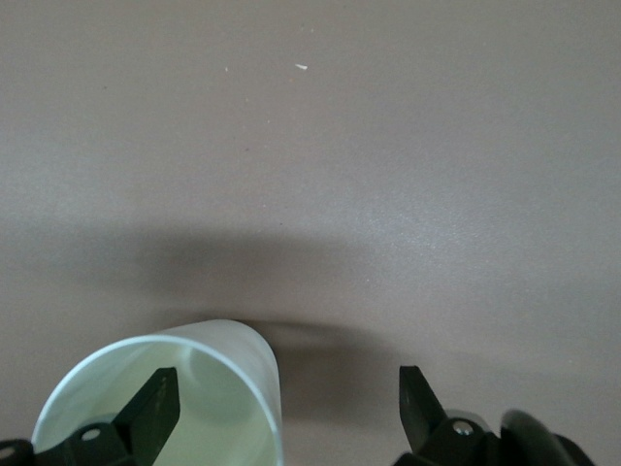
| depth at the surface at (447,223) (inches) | 8 |
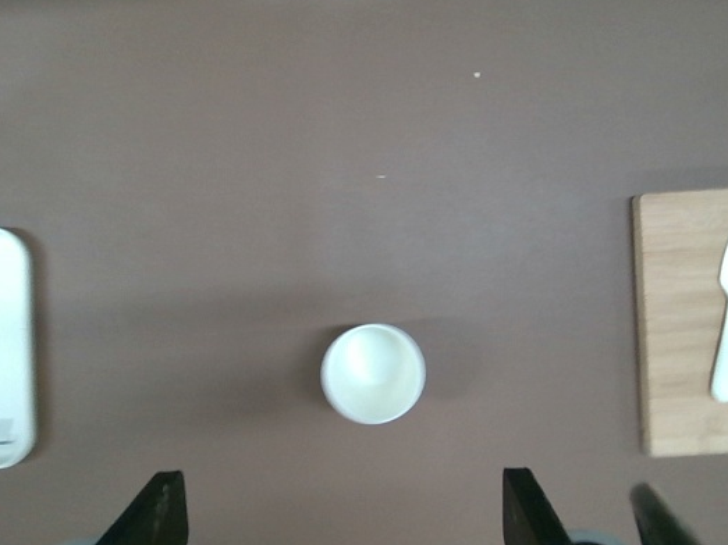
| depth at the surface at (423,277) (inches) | 19 |
